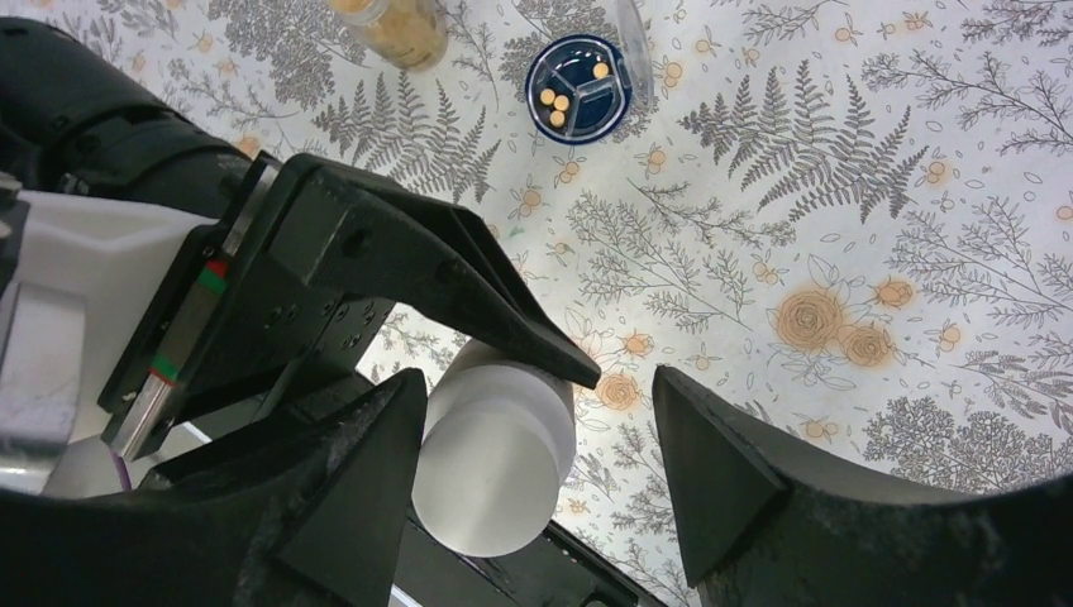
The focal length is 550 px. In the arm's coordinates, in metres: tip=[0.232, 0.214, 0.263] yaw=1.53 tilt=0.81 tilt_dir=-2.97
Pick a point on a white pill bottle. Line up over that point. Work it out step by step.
White pill bottle: pixel (501, 439)
Where the gripper would land: (559, 358)
Error right in the image: about -0.007 m
Error up in the image: about -0.014 m
Image right, in the arm's axes = (cos(yaw), sin(yaw)) = (cos(1.53), sin(1.53)) = (0.041, 0.999)
Image up, in the arm's axes = (-sin(yaw), cos(yaw)) = (-0.999, 0.041)
Move = error right * image right + error up * image up = -0.007 * (0.041, 0.999) + (-0.014) * (-0.999, 0.041) = (0.014, -0.008) m
New position = tip + move = (0.232, 0.214) + (0.014, -0.008) = (0.246, 0.206) m
Distance to move = sqrt(0.014^2 + (-0.008)^2) = 0.016 m
Lined up before the move (within 0.02 m)? 0.016 < 0.02, so yes
